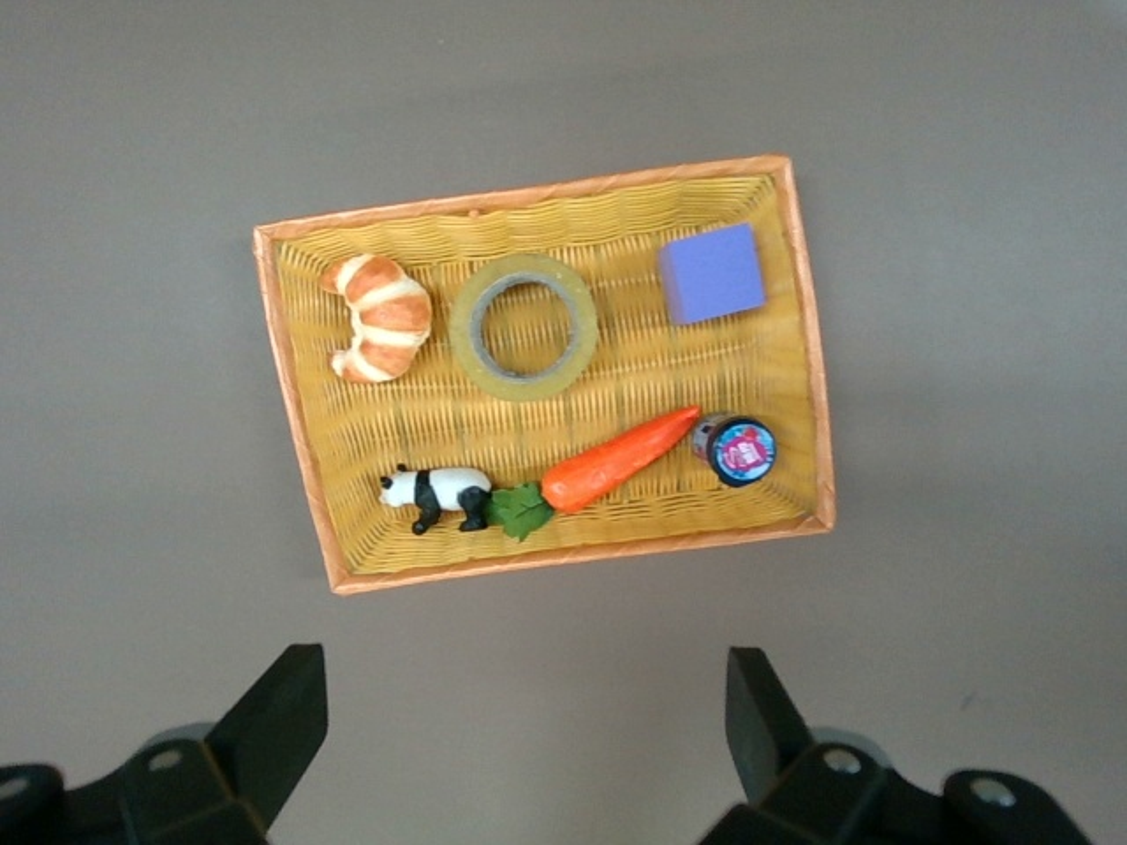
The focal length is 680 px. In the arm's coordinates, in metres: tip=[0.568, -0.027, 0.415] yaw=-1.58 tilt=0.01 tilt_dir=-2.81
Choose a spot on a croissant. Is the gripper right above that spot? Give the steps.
Croissant: pixel (390, 303)
Spot straight below the gripper: (555, 455)
Offset right in the image: about -0.120 m
Offset up in the image: about 0.124 m
Image right, in the arm's axes = (cos(yaw), sin(yaw)) = (cos(-1.58), sin(-1.58)) = (-0.009, -1.000)
Image up, in the arm's axes = (-sin(yaw), cos(yaw)) = (1.000, -0.009)
Move = offset right * image right + offset up * image up = -0.120 * (-0.009, -1.000) + 0.124 * (1.000, -0.009) = (0.125, 0.119) m
New position = tip + move = (0.568, -0.027) + (0.125, 0.119) = (0.693, 0.092) m
Length of the move = sqrt(0.125^2 + 0.119^2) = 0.173 m
Lined up (within 0.02 m)? 0.173 >= 0.02, so no
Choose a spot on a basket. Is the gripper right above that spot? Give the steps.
Basket: pixel (752, 361)
Spot straight below the gripper: (555, 455)
Offset right in the image: about 0.162 m
Offset up in the image: about 0.075 m
Image right, in the arm's axes = (cos(yaw), sin(yaw)) = (cos(-1.58), sin(-1.58)) = (-0.009, -1.000)
Image up, in the arm's axes = (-sin(yaw), cos(yaw)) = (1.000, -0.009)
Move = offset right * image right + offset up * image up = 0.162 * (-0.009, -1.000) + 0.075 * (1.000, -0.009) = (0.074, -0.163) m
New position = tip + move = (0.568, -0.027) + (0.074, -0.163) = (0.642, -0.190) m
Length of the move = sqrt(0.074^2 + (-0.163)^2) = 0.179 m
Lined up (within 0.02 m)? 0.179 >= 0.02, so no
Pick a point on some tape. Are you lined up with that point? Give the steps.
Tape: pixel (511, 271)
Spot straight below the gripper: (555, 455)
Offset right in the image: about -0.029 m
Offset up in the image: about 0.145 m
Image right, in the arm's axes = (cos(yaw), sin(yaw)) = (cos(-1.58), sin(-1.58)) = (-0.009, -1.000)
Image up, in the arm's axes = (-sin(yaw), cos(yaw)) = (1.000, -0.009)
Move = offset right * image right + offset up * image up = -0.029 * (-0.009, -1.000) + 0.145 * (1.000, -0.009) = (0.145, 0.028) m
New position = tip + move = (0.568, -0.027) + (0.145, 0.028) = (0.713, 0.001) m
Length of the move = sqrt(0.145^2 + 0.028^2) = 0.148 m
Lined up (within 0.02 m)? 0.148 >= 0.02, so no
